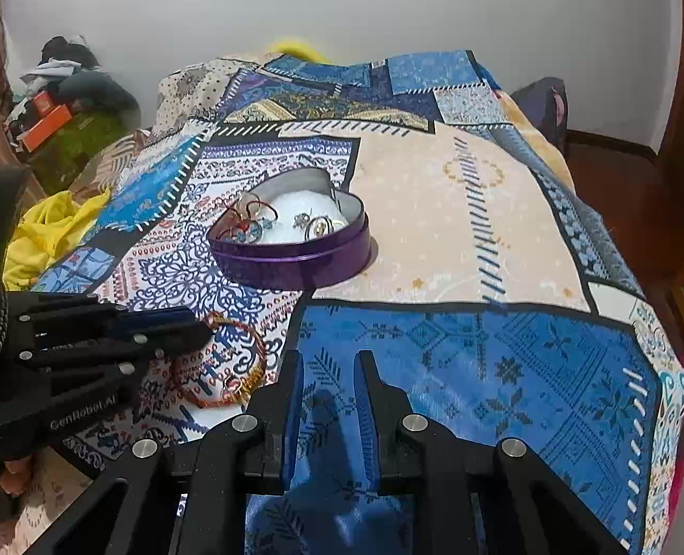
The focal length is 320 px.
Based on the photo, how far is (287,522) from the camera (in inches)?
4.05

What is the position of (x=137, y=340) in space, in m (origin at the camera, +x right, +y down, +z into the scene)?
(-0.101, 0.031, 0.136)

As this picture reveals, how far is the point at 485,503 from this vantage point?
5.9cm

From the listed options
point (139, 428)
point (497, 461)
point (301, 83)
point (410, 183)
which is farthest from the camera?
point (301, 83)

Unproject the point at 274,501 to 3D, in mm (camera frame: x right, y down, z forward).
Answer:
(-27, 93, 110)

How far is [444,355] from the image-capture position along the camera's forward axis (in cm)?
13.8

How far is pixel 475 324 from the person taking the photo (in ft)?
0.48

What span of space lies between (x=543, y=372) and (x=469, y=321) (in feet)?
0.15

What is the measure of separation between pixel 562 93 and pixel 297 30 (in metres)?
1.13

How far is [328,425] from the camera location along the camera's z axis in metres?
0.13

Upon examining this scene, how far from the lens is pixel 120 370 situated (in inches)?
4.34

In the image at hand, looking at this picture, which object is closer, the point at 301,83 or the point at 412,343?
the point at 412,343

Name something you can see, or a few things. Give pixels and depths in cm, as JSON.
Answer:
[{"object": "bed", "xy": [464, 227], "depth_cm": 20.2}, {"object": "purple heart-shaped tin", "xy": [290, 262], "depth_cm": 17.6}]

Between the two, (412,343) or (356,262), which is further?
(356,262)

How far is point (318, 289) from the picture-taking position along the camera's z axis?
18.8cm

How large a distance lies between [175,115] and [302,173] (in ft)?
1.63

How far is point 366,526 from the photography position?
0.319ft

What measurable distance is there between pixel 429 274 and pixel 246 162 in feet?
0.71
